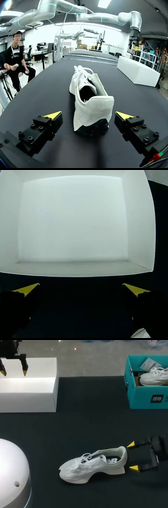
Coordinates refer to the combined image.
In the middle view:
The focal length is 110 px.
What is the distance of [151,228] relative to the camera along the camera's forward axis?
0.212 metres

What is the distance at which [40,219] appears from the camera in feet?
1.088

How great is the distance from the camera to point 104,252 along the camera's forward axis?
34.8cm

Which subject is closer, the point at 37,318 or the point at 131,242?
the point at 131,242

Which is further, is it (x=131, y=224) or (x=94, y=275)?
(x=131, y=224)

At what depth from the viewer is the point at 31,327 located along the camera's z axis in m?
0.373

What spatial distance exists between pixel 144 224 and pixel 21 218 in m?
0.379

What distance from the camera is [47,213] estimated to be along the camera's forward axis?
1.085 ft

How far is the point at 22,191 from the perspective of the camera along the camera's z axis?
0.317 m

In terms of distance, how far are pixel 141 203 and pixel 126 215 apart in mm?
98

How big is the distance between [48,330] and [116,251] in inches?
16.11

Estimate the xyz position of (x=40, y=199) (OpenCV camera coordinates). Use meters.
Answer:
(-0.145, -0.179, 0.325)

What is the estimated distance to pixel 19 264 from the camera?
310mm

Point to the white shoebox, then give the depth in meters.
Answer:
(72, 210), 0.332 meters

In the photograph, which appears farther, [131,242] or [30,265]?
[131,242]

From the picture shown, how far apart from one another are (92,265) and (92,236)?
0.307ft

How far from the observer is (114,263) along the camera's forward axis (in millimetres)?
320

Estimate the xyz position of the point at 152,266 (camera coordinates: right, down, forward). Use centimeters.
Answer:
(15.0, 3.1, 21.3)
